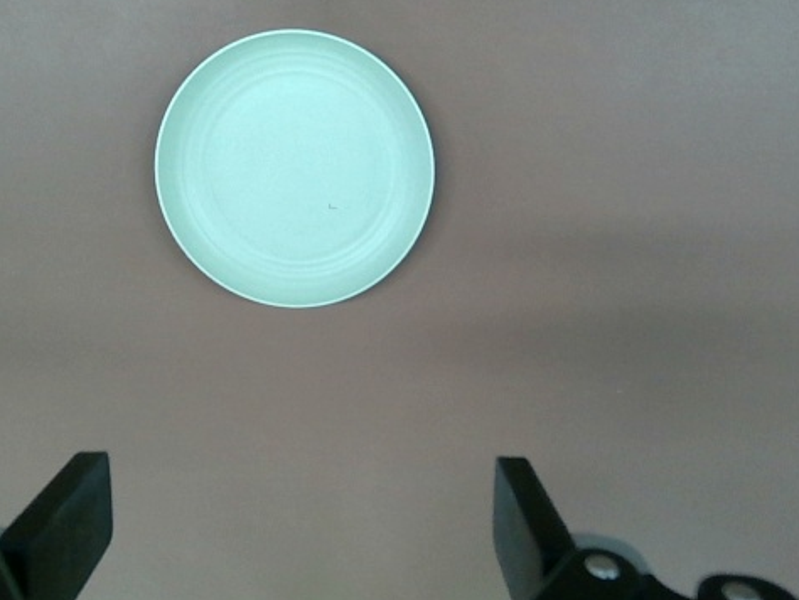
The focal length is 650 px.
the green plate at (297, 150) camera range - 21.4 inches.
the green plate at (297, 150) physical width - 8.9 inches.
